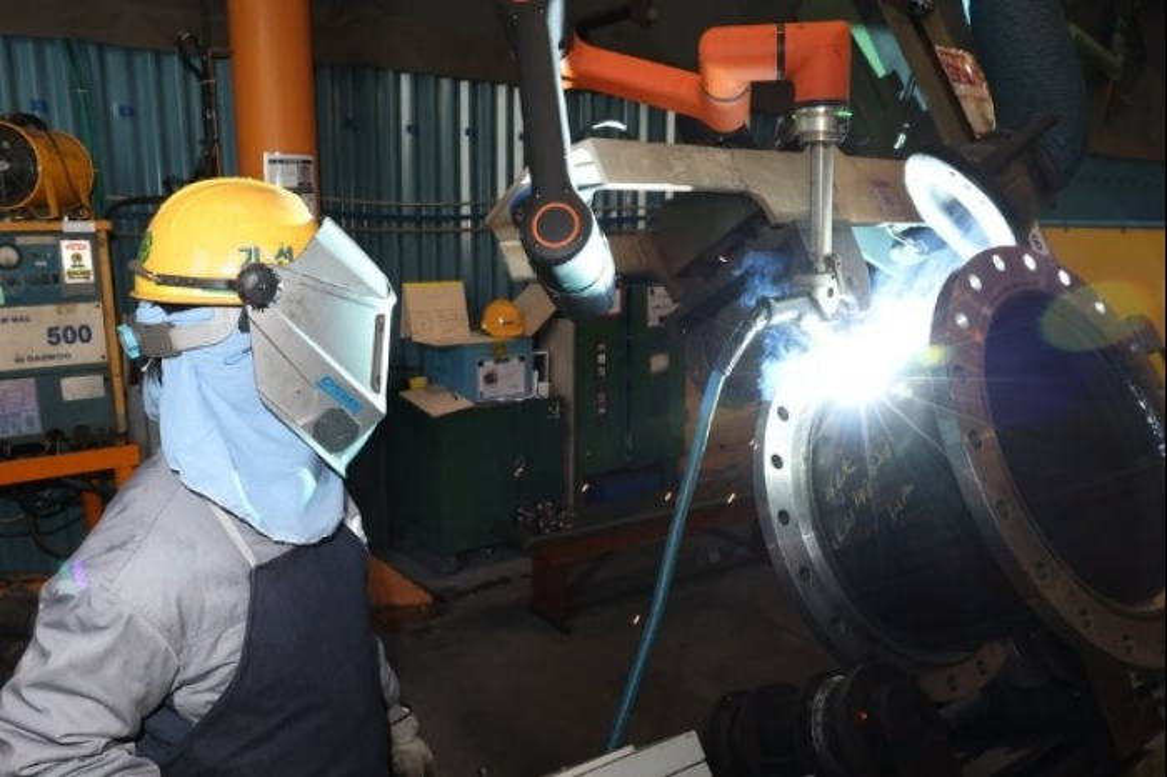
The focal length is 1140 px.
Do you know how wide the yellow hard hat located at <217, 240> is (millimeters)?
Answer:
211
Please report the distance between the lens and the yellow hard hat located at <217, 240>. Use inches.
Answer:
73.8
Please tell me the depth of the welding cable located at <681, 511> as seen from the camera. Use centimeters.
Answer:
189.5
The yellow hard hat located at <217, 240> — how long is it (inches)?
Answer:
12.0
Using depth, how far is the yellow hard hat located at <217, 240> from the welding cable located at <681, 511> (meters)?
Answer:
0.881
